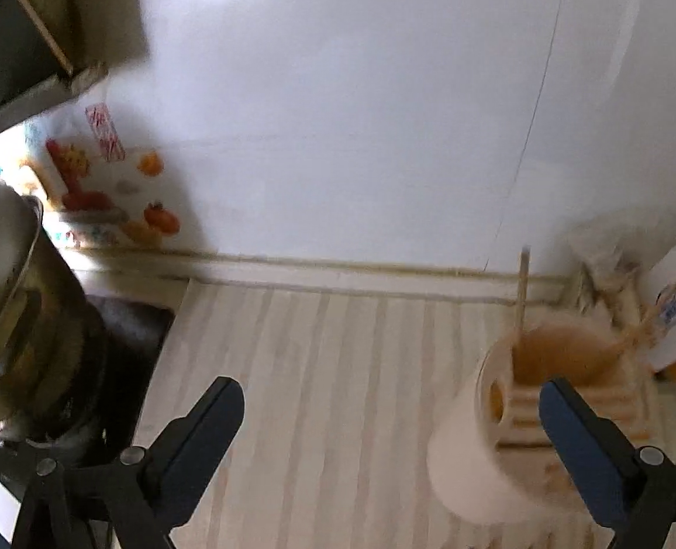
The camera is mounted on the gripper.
Estimate the camera's range to the spot at pixel (271, 539). I need it in m. Reply in plain English.
The spot at pixel (271, 539) sits about 0.294 metres away.
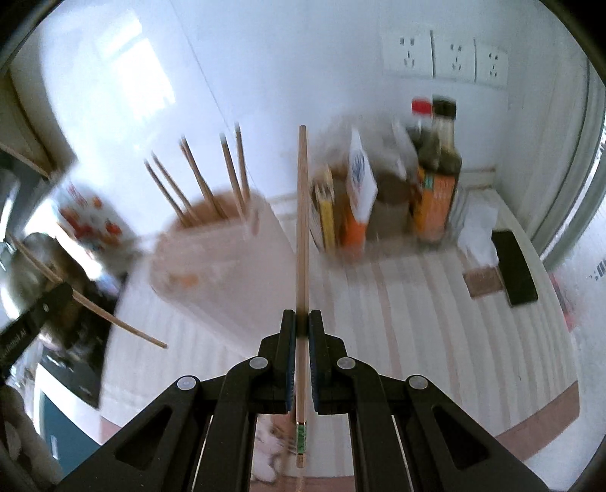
Estimate the camera's range to the spot at pixel (121, 369). I need it in m. Reply in plain English.
The spot at pixel (121, 369) sits about 0.350 metres away.
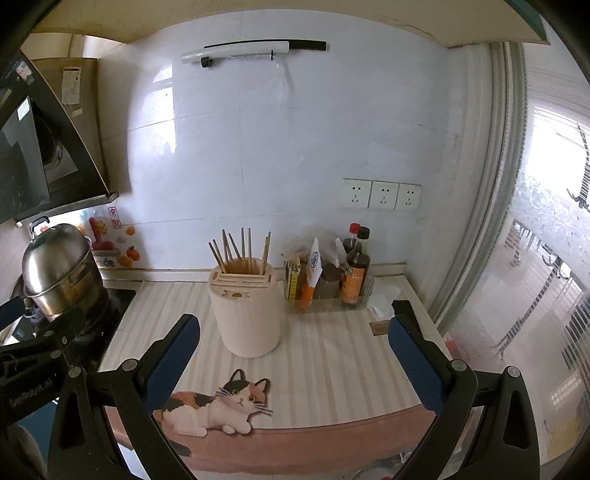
Estimate the camera's range to the spot at pixel (358, 135). I need it in m. Reply in plain English.
The spot at pixel (358, 135) sits about 0.507 metres away.
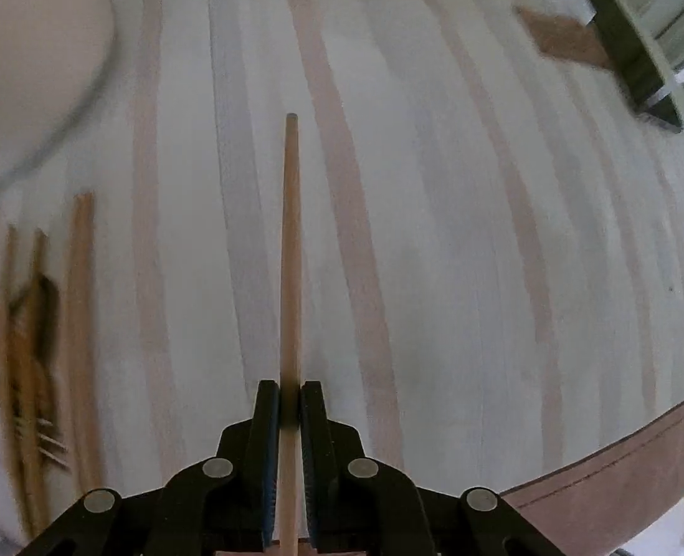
Estimate the camera's range to the spot at pixel (485, 90). I need it in m. Reply in plain English.
The spot at pixel (485, 90) sits about 0.177 metres away.
